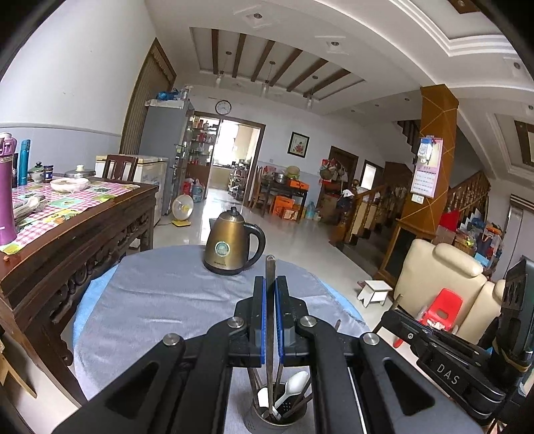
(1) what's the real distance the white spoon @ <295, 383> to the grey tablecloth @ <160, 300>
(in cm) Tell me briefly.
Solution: The 3D distance between the white spoon @ <295, 383> and the grey tablecloth @ <160, 300> comes to 41.3 cm.
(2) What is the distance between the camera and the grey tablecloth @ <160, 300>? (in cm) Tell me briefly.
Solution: In this image, the depth of the grey tablecloth @ <160, 300> is roughly 48.2 cm.
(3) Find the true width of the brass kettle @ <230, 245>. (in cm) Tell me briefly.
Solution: The physical width of the brass kettle @ <230, 245> comes out to 20.5 cm.
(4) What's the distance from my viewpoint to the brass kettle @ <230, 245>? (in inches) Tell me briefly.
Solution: The camera sees the brass kettle @ <230, 245> at a depth of 27.1 in.
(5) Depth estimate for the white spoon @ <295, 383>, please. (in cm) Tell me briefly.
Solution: The camera sees the white spoon @ <295, 383> at a depth of 24.0 cm.
